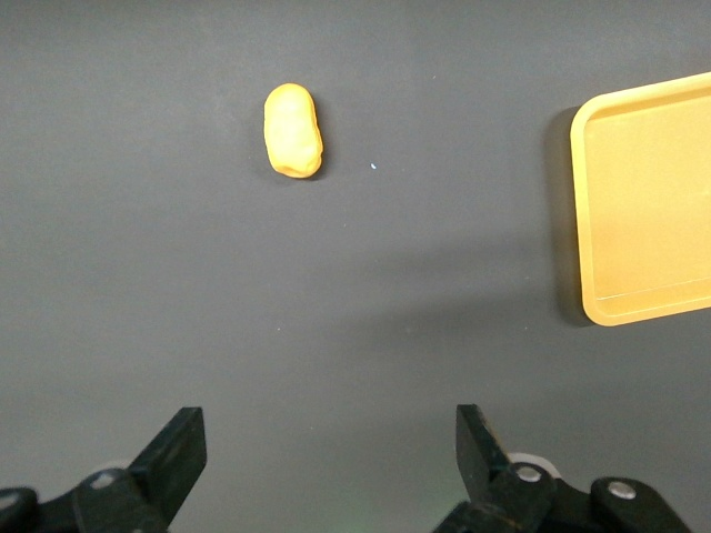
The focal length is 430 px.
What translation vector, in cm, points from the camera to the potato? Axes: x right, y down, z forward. (-6.5, -14.1, 43.0)
